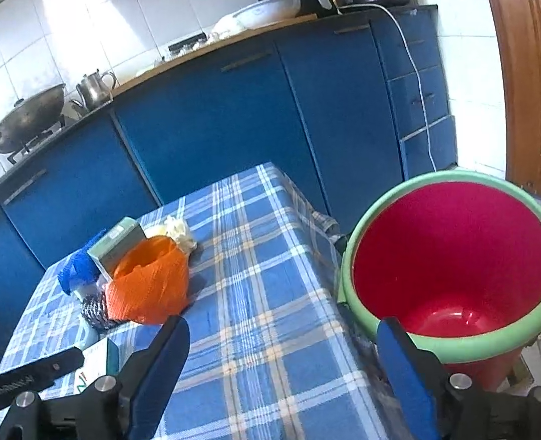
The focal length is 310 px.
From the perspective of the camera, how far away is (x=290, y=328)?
230mm

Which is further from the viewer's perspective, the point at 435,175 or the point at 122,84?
the point at 122,84

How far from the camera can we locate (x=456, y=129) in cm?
119.1

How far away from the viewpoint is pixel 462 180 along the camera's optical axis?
1.072 ft

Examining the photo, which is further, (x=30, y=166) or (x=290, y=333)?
(x=30, y=166)

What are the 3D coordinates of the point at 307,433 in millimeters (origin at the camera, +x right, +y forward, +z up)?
(22, 155, -130)

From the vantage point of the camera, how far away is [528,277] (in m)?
0.270

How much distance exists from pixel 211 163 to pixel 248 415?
0.693 metres

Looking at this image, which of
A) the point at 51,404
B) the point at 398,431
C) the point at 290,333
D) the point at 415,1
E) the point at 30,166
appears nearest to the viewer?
the point at 51,404

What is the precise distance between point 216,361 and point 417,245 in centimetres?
30.6

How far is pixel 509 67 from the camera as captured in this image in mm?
745

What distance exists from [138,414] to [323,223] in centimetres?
54.2

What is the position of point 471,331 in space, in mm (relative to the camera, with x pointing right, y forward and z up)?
(324, 395, -175)

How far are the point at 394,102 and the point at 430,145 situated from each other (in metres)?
0.297

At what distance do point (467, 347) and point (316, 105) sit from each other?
0.822 m

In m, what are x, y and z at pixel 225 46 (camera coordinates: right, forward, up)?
(-0.119, 0.692, 0.442)

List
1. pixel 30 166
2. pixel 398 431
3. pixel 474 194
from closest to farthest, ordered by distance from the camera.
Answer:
pixel 398 431 → pixel 474 194 → pixel 30 166

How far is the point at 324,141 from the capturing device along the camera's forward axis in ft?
3.044

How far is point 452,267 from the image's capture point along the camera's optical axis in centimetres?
40.1

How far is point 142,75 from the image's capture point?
23.74 inches

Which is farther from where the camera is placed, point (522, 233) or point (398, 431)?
point (522, 233)

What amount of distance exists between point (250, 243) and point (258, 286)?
0.247 feet

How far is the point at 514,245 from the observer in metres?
0.296
